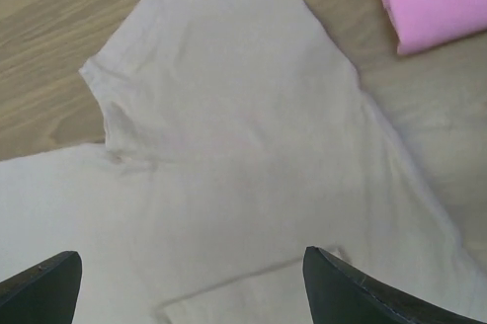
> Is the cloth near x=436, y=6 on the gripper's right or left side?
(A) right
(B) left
A
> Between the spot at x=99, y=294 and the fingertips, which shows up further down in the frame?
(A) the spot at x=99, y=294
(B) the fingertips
A
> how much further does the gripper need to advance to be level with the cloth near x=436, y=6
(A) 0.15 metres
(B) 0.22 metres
A
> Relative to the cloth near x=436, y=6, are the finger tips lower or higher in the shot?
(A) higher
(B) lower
B
